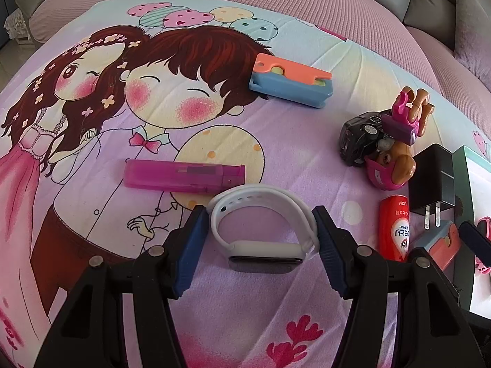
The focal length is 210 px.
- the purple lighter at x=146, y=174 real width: 19 millimetres
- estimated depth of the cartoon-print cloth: 92 millimetres
